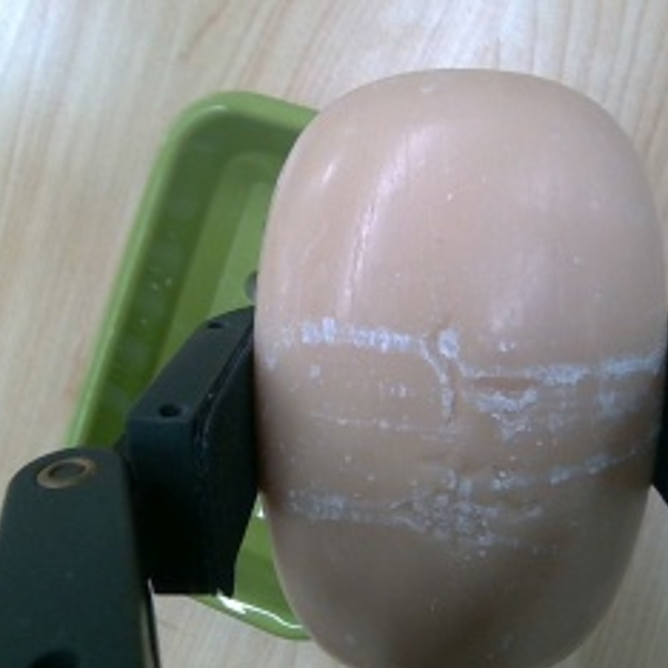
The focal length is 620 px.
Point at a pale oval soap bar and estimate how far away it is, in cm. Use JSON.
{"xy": [461, 321], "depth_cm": 6.8}
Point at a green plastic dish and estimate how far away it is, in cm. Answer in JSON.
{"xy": [189, 266], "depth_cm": 18.1}
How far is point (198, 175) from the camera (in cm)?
17.2
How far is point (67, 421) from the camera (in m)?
0.207
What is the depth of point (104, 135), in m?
0.206
